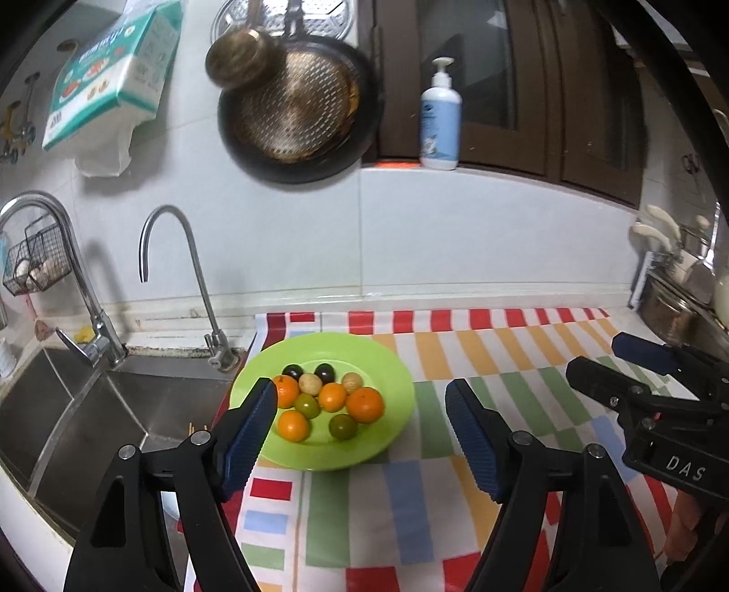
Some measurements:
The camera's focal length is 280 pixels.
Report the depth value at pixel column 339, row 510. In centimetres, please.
20.4 cm

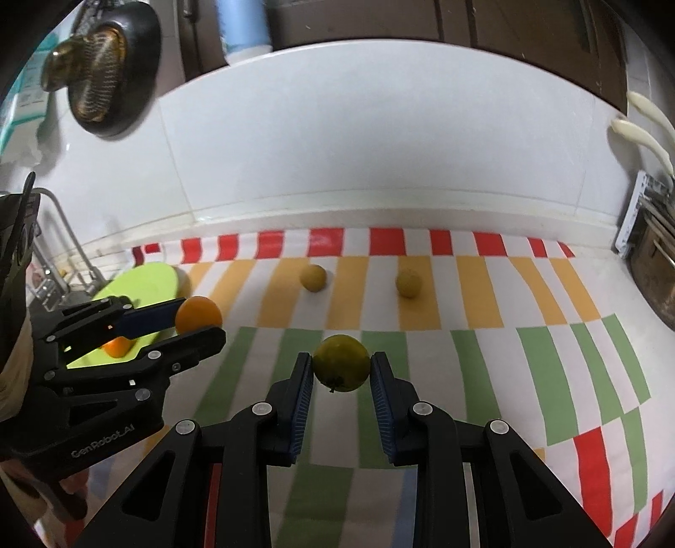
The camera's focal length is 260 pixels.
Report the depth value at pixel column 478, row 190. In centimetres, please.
28.0 cm

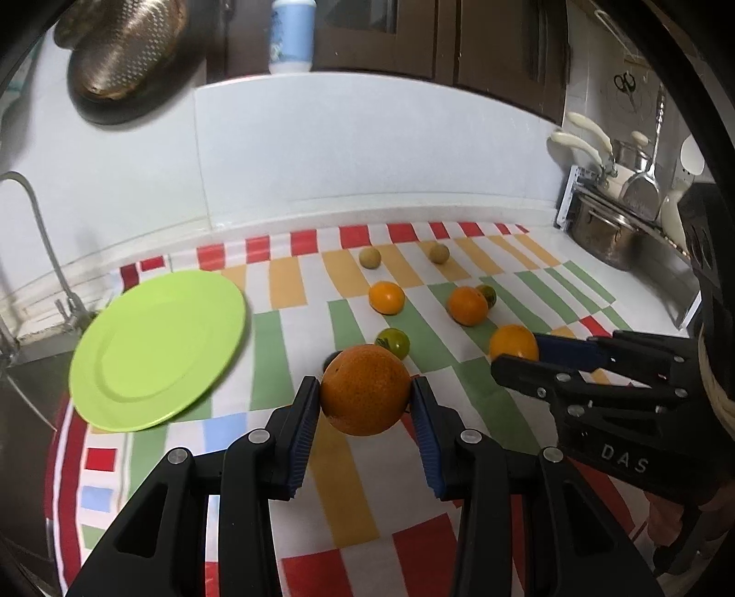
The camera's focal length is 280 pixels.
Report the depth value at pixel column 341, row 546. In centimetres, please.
12.1 cm

